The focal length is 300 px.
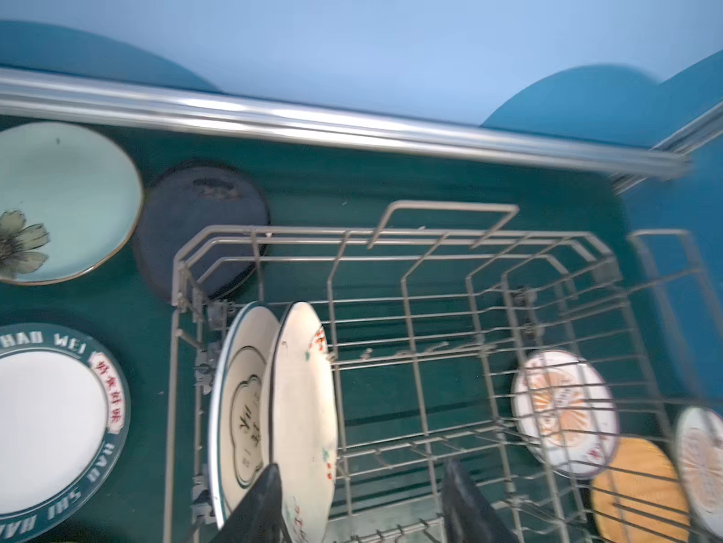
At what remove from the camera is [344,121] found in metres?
0.438

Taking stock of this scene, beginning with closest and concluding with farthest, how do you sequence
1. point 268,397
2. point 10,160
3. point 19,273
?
point 268,397
point 19,273
point 10,160

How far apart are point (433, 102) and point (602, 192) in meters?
0.457

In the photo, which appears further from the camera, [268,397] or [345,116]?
[345,116]

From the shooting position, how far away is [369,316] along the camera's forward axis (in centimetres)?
43.1

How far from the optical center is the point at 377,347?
42.2 centimetres

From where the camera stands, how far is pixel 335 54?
1.280ft

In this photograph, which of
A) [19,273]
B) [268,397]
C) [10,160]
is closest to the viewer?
[268,397]

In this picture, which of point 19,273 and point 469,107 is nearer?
point 19,273

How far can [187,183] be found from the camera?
0.422 meters

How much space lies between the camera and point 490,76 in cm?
44.1

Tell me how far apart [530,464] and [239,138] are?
2.053ft

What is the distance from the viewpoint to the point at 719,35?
43.1 centimetres

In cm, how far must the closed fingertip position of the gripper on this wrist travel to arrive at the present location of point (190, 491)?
34.4

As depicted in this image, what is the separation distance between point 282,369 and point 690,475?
0.714 meters

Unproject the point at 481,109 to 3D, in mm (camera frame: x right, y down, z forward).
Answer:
(182, -226, 490)

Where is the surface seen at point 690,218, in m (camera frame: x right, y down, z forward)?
(0.637, -0.094, 0.607)

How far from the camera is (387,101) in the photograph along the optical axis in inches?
17.96

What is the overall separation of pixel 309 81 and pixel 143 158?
241mm

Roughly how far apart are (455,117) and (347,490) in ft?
1.705

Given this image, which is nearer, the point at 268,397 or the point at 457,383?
the point at 268,397

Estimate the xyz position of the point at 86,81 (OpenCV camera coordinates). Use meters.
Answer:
(-0.308, -0.197, 0.360)

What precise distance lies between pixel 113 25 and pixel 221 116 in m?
0.115

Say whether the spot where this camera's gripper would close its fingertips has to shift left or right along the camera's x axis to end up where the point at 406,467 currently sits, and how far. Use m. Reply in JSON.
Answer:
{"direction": "right", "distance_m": 0.060}

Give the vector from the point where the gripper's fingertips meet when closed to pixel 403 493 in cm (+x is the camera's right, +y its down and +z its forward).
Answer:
(5.6, 20.7, 27.9)

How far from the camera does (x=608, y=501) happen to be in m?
0.430

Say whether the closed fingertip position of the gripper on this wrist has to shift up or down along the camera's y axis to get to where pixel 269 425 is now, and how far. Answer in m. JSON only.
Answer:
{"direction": "down", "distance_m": 0.043}
